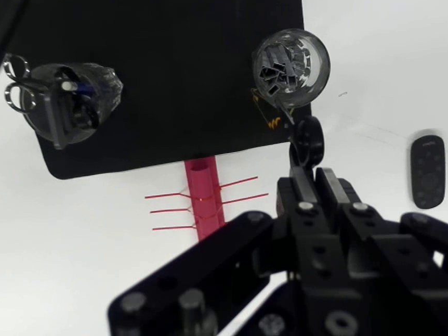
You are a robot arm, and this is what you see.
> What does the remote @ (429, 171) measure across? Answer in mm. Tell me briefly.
Edge to edge, the remote @ (429, 171) spans 54 millimeters.
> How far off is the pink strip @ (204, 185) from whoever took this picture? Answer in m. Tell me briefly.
The pink strip @ (204, 185) sits 0.519 meters from the camera.
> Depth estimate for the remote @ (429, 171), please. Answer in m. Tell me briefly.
The z-distance from the camera to the remote @ (429, 171) is 0.566 meters.
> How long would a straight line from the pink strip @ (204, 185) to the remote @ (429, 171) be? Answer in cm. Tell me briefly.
The distance from the pink strip @ (204, 185) to the remote @ (429, 171) is 33.5 centimeters.
